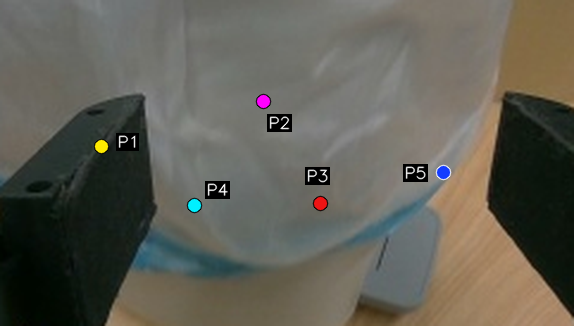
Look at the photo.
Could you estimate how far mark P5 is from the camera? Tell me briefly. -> It's about 18.0 cm away.
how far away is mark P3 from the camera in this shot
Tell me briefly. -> Roughly 14.3 cm.
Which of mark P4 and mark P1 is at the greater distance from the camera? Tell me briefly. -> The farther one is mark P4.
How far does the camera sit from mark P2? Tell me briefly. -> Depth: 12.0 cm.
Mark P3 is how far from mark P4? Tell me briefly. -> Approximately 3.4 cm.
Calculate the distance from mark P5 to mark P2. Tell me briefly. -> It's about 8.7 cm.
